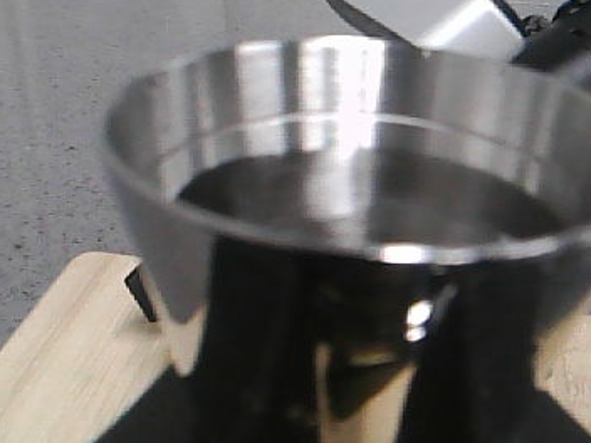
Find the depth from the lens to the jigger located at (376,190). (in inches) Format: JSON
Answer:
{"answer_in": 4.9}
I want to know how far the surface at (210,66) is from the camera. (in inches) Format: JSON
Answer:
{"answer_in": 4.3}
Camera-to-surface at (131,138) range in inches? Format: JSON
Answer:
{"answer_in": 3.8}
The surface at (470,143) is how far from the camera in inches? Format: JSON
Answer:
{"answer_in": 4.8}
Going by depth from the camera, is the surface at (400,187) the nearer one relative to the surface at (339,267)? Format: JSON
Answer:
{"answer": false}
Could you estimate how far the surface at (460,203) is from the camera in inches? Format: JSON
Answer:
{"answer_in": 4.8}
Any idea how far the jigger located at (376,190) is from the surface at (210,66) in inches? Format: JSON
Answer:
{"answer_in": 1.3}
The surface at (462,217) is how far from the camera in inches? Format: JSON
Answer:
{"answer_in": 4.8}
